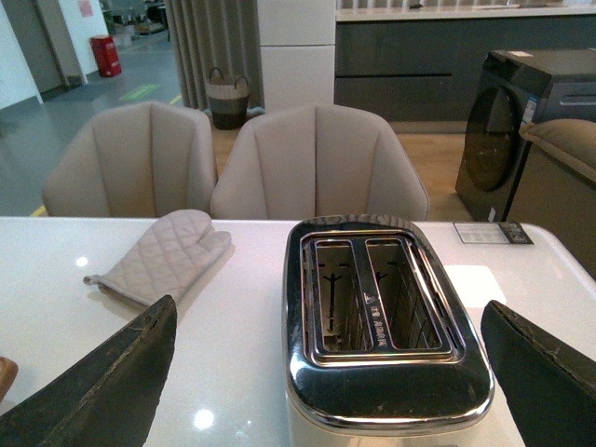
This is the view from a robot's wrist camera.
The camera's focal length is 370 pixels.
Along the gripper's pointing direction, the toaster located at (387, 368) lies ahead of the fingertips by 10.0 centimeters.
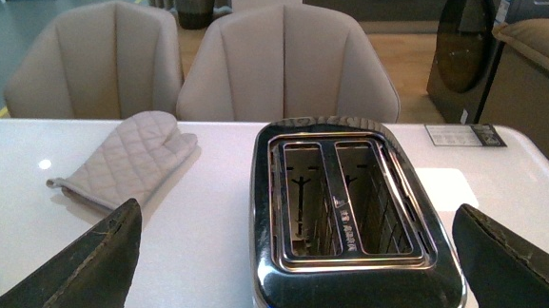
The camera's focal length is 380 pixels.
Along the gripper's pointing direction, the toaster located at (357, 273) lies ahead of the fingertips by 10.0 centimeters.
